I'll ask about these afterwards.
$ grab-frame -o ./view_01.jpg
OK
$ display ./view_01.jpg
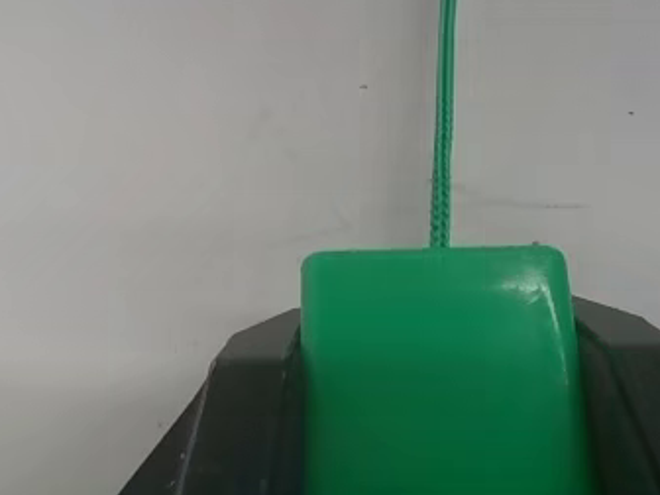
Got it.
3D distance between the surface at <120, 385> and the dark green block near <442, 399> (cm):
4.9
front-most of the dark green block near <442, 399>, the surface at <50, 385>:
dark green block near <442, 399>
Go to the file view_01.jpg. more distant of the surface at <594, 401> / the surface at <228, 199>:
surface at <228, 199>
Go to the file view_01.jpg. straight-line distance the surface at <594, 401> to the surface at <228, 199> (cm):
6.0
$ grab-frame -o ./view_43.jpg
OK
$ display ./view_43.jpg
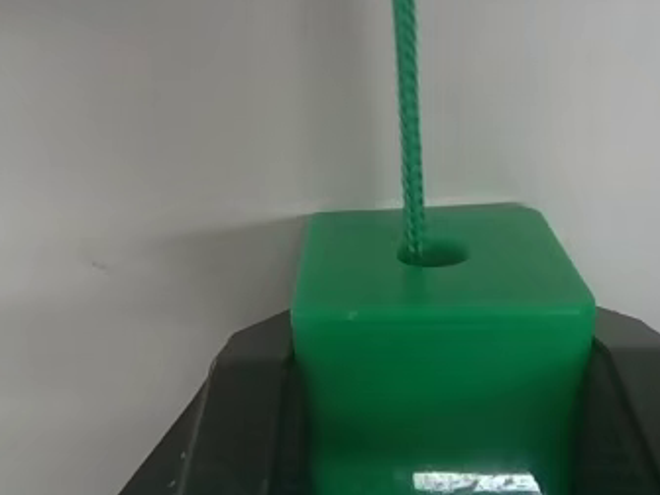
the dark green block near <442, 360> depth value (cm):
7.5
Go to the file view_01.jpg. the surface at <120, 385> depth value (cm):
10.5
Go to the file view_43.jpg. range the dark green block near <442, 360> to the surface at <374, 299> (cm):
0.9
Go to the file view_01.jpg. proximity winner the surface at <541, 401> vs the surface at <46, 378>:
surface at <541, 401>
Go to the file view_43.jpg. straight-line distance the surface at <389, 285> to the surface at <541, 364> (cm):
1.7
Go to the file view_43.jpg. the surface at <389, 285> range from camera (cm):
8.0
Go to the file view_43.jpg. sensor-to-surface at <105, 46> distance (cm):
8.8
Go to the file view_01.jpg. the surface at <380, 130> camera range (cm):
11.4
